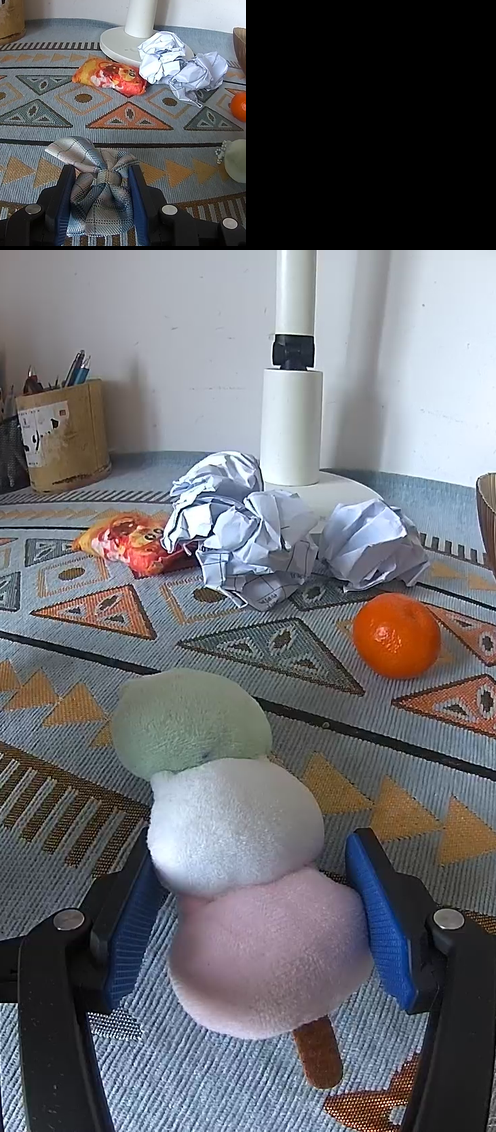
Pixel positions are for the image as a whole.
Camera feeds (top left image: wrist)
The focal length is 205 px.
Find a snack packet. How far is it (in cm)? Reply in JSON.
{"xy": [111, 77], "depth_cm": 22.6}
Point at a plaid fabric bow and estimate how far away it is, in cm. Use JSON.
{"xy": [99, 189], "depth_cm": 10.6}
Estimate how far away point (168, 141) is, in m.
0.186
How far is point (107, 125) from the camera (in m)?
0.197
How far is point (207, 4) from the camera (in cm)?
34.7
